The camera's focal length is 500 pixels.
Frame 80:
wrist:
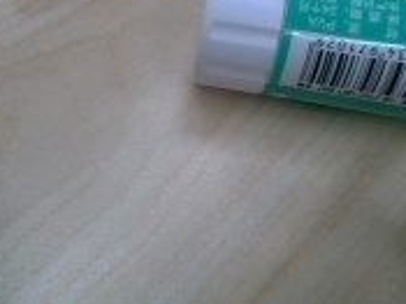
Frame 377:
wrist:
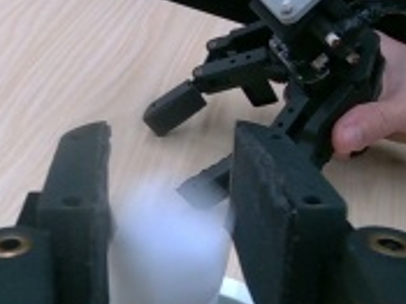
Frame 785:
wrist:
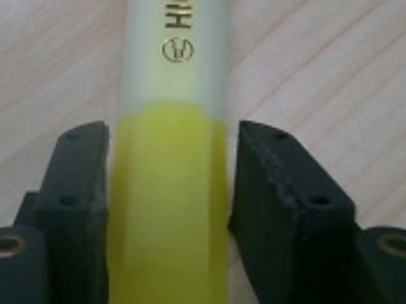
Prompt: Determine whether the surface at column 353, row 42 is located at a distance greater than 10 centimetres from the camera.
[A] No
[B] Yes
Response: B

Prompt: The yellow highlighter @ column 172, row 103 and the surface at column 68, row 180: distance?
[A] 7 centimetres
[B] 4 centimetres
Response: B

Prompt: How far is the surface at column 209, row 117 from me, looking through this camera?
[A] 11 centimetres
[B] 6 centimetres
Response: A

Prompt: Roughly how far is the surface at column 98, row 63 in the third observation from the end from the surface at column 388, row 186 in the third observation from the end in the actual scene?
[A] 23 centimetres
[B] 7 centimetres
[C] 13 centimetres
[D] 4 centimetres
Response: B

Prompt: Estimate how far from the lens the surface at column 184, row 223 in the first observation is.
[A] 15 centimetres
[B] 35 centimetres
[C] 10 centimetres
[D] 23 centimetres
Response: C

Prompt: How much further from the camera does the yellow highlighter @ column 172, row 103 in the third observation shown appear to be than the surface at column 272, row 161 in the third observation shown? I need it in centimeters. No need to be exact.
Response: 2 centimetres

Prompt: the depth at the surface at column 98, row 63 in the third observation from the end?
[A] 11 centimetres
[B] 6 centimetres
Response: A

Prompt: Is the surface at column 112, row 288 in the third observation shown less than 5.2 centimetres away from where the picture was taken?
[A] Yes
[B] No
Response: B

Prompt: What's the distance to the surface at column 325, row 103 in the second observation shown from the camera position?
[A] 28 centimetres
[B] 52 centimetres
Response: A

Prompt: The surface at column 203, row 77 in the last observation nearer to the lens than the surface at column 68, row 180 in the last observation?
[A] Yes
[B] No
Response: B

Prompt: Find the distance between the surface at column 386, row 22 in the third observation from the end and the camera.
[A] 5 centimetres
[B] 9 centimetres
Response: B

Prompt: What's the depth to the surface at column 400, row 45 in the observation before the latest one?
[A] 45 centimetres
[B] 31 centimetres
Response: B

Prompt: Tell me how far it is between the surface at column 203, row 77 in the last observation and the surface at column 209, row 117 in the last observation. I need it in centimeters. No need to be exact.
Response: 1 centimetre

